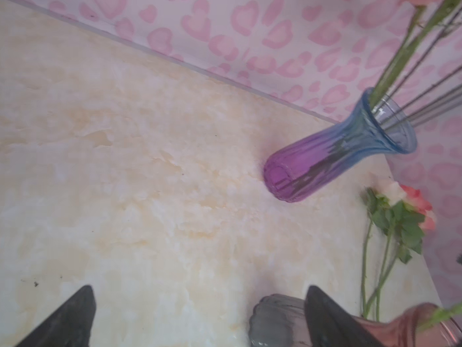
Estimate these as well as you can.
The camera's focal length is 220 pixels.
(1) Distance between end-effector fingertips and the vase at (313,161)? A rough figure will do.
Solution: Around 0.36 metres, I'd say.
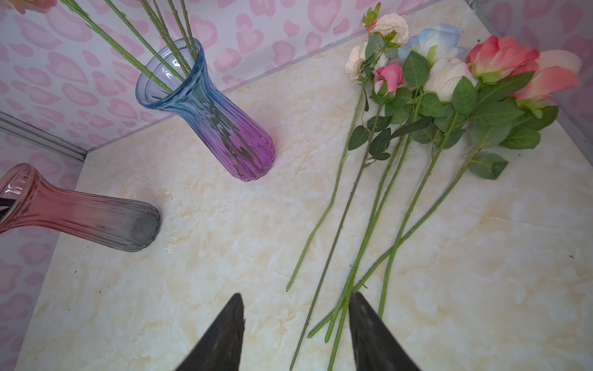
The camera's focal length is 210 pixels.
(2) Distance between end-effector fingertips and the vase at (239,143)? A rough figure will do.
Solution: Around 0.28 metres, I'd say.
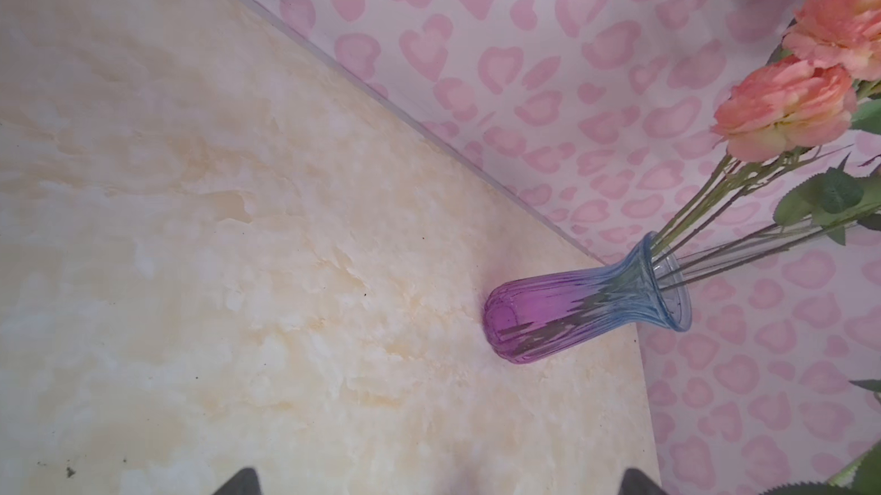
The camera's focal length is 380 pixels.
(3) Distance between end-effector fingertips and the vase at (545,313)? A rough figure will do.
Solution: Around 0.39 metres, I'd say.
